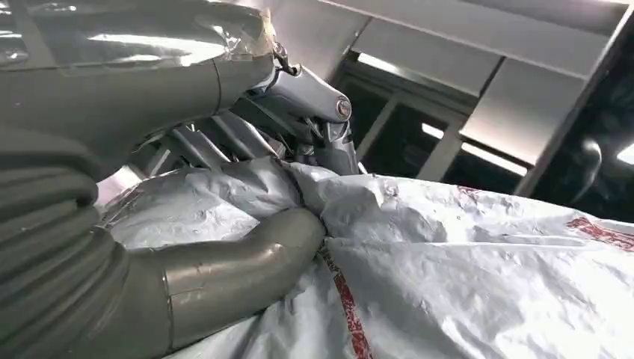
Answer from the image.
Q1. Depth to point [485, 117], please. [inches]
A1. 82.4 in

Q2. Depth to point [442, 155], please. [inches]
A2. 88.7 in

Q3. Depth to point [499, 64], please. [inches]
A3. 81.0 in

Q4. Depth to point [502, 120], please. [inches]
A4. 80.4 in

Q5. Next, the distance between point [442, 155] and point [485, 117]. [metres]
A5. 0.368 m

